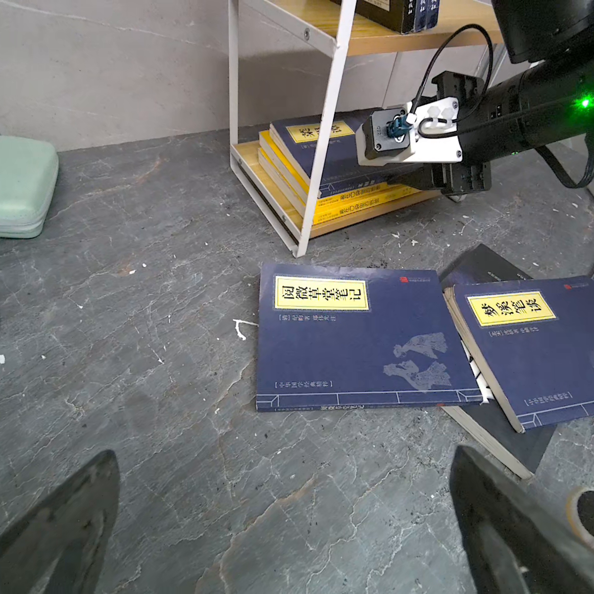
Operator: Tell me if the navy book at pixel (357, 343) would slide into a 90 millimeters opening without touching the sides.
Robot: no
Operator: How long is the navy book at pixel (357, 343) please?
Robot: 189 millimeters
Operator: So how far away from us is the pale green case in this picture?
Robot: 354 millimeters
